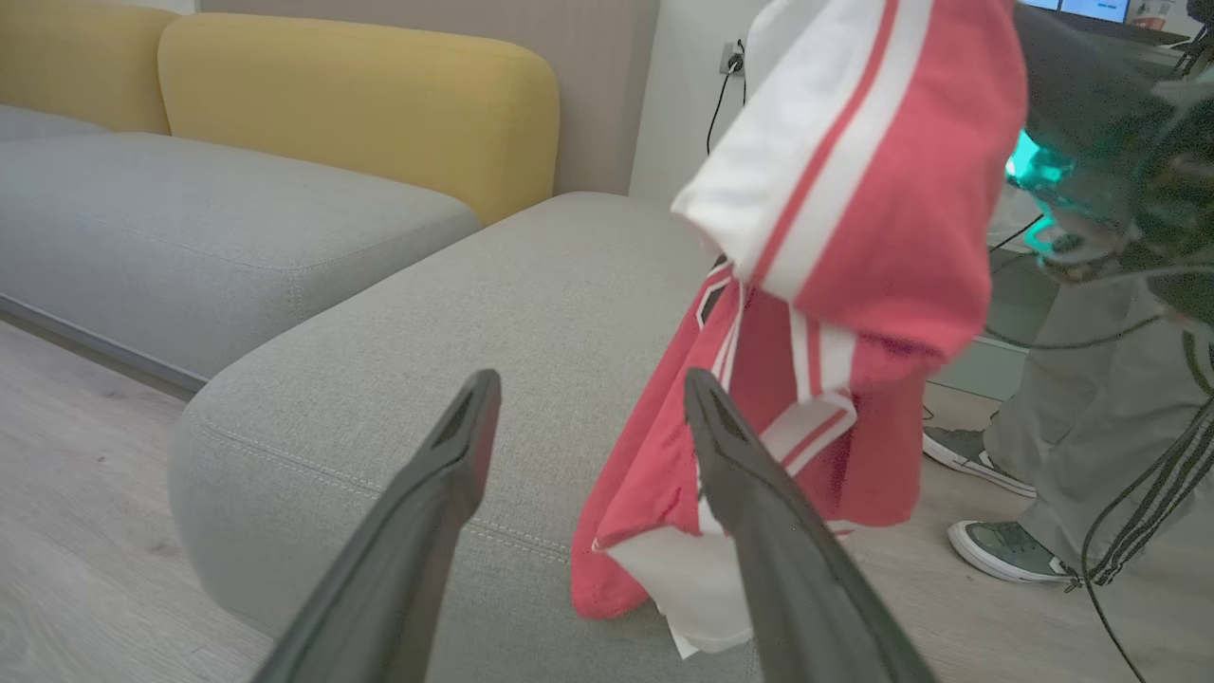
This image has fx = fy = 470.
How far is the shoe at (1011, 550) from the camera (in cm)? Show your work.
Real size: about 9.5 cm
Endpoints: (1011, 580), (1012, 522)
Size in the image = sqrt((1012 - 1011)^2 + (580 - 522)^2) = 58 px
Distance = focal length * real size / size in the image = 470 * 9.5 / 58 = 77.0 cm
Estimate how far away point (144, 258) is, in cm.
69.2
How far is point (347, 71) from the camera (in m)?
1.08
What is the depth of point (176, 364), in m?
0.74
